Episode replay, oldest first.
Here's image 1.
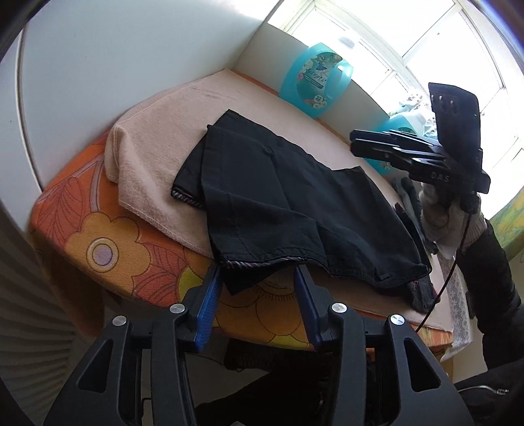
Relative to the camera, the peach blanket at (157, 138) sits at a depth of 18.1 centimeters.
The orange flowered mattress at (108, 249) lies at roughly 10.8 centimeters from the camera.
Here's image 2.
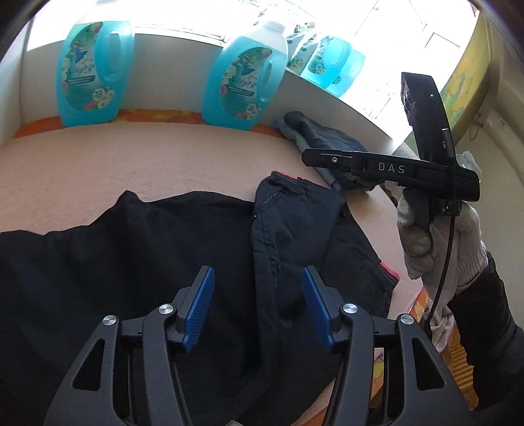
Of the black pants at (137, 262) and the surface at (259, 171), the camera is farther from the surface at (259, 171).
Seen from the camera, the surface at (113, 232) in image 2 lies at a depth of 16.2 centimeters.
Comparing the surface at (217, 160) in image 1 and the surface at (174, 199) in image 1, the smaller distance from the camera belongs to the surface at (174, 199) in image 1.
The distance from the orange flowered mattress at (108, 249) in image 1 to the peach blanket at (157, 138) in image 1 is 12.8 centimeters.
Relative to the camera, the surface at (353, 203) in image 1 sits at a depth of 28.7 centimeters.
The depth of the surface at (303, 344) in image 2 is 17.8 centimeters.
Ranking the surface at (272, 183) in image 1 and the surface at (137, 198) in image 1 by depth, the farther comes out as the surface at (272, 183) in image 1.
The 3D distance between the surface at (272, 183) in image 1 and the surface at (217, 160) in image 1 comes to 6.5 centimeters.
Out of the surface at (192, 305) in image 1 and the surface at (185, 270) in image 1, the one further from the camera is the surface at (185, 270) in image 1.
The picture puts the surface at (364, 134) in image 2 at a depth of 75.4 centimeters.
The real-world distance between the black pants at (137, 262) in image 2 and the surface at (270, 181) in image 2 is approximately 23.5 centimeters.
